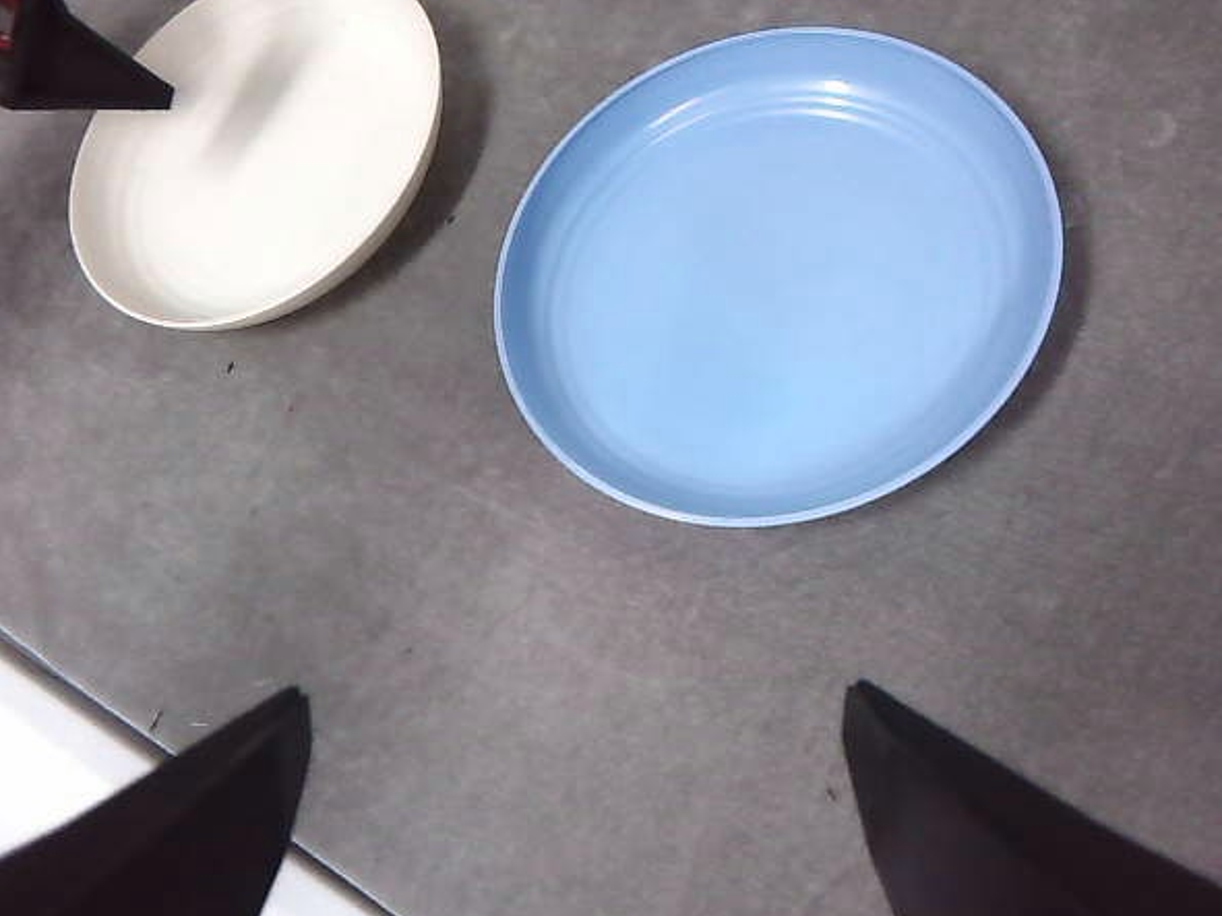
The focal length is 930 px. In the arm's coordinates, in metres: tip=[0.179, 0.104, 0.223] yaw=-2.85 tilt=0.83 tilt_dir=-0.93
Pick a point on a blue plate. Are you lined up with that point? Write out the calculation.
Blue plate: at (778, 278)
Going straight down, the gripper lands at: (796, 814)
Offset right in the image ≈ 0.011 m
Offset up in the image ≈ 0.191 m
Image right, in the arm's axes = (cos(yaw), sin(yaw)) = (cos(-2.85), sin(-2.85)) = (-0.958, -0.287)
Image up, in the arm's axes = (-sin(yaw), cos(yaw)) = (0.287, -0.958)
Move = offset right × image right + offset up × image up = 0.011 × (-0.958, -0.287) + 0.191 × (0.287, -0.958) = (0.044, -0.186) m
Goal = tip + move = (0.179, 0.104) + (0.044, -0.186) = (0.223, -0.082) m
Length of the move = √(0.044² + (-0.186)²) = 0.191 m
Lined up (within 0.02 m)? 0.191 ≥ 0.02, so no
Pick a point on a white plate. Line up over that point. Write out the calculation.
White plate: at (222, 209)
Going straight down, the gripper lands at: (796, 814)
Offset right in the image ≈ -0.248 m
Offset up in the image ≈ 0.278 m
Image right, in the arm's axes = (cos(yaw), sin(yaw)) = (cos(-2.85), sin(-2.85)) = (-0.958, -0.287)
Image up, in the arm's axes = (-sin(yaw), cos(yaw)) = (0.287, -0.958)
Move = offset right × image right + offset up × image up = -0.248 × (-0.958, -0.287) + 0.278 × (0.287, -0.958) = (0.317, -0.195) m
Goal = tip + move = (0.179, 0.104) + (0.317, -0.195) = (0.496, -0.091) m
Length of the move = √(0.317² + (-0.195)²) = 0.372 m
Already lined up (within 0.02 m)? 0.372 ≥ 0.02, so no
